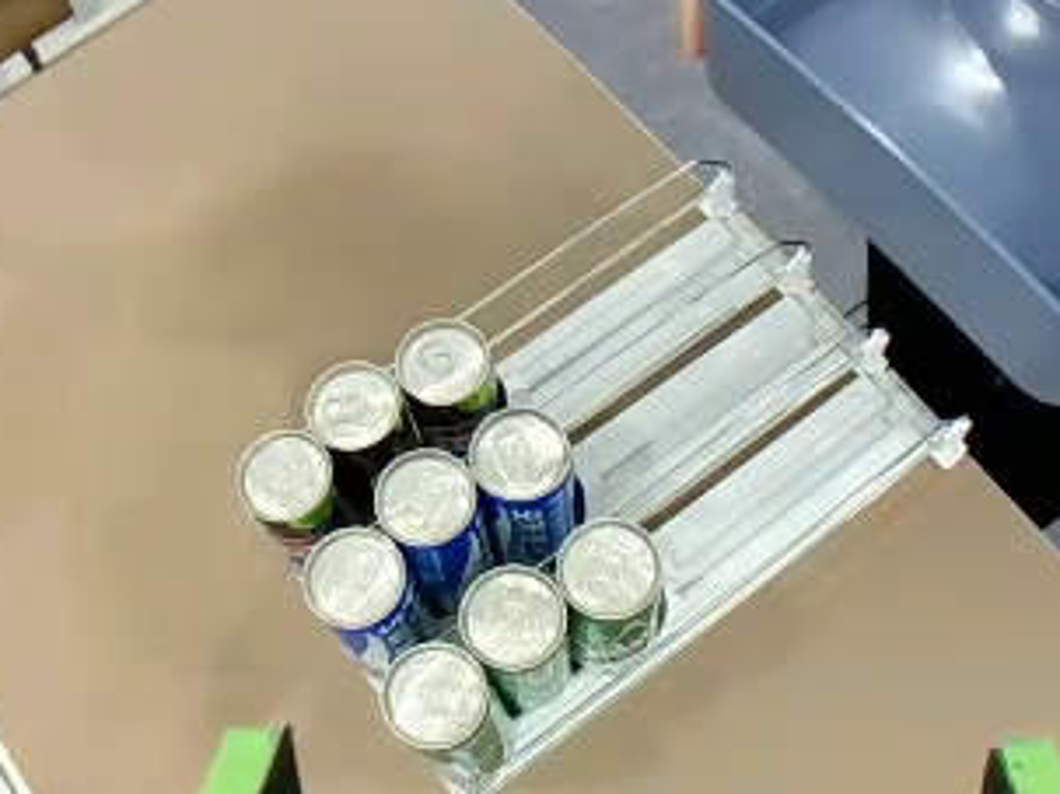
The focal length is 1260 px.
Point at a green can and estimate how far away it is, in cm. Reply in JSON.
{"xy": [606, 568], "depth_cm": 60.6}
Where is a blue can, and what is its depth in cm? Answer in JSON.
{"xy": [523, 456], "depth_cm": 63.1}
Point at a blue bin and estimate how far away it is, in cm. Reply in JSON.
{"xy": [1033, 103], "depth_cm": 62.1}
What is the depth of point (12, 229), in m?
0.857
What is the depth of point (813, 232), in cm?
188.8
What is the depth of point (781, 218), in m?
1.894
